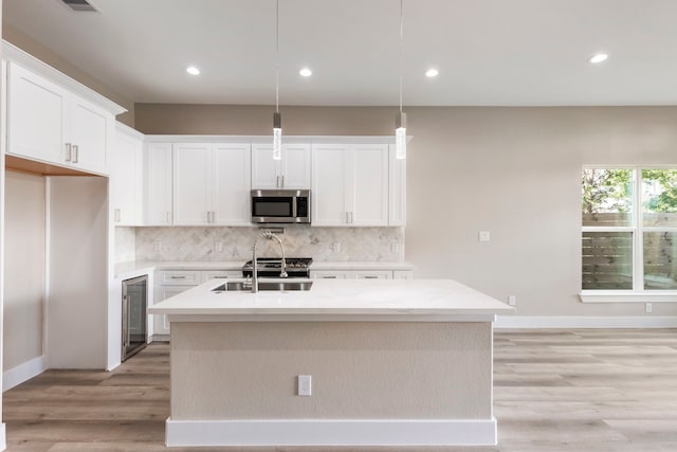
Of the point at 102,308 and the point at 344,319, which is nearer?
the point at 344,319

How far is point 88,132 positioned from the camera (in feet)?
9.73

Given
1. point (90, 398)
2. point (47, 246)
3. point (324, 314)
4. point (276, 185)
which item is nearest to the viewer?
point (324, 314)

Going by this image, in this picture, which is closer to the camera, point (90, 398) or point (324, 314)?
point (324, 314)

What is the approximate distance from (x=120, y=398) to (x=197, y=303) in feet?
4.58

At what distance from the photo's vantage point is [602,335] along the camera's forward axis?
4.30 metres

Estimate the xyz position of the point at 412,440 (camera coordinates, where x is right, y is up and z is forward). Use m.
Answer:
(0.43, -1.26, 2.14)

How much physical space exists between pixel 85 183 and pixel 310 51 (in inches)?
90.7

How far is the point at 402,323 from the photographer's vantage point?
7.04ft

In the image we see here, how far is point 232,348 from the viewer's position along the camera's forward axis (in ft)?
6.99

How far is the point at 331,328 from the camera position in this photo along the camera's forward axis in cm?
215

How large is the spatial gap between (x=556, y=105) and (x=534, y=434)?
3.92m

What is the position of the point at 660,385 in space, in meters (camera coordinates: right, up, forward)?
(2.62, -1.30, 2.97)

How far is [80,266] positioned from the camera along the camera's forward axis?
3223 millimetres

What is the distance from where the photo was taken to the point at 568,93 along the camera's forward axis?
416cm

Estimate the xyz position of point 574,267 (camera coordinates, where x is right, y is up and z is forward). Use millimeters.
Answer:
(2990, -522, 4609)

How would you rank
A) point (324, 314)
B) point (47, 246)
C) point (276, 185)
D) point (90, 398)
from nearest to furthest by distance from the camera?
point (324, 314)
point (90, 398)
point (47, 246)
point (276, 185)

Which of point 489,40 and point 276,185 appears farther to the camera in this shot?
point 276,185

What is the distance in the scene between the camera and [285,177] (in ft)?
13.9

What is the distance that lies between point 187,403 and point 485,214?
3.89 meters

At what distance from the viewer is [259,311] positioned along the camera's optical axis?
1940 millimetres

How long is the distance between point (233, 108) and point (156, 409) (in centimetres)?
339

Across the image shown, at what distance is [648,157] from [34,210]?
6727mm
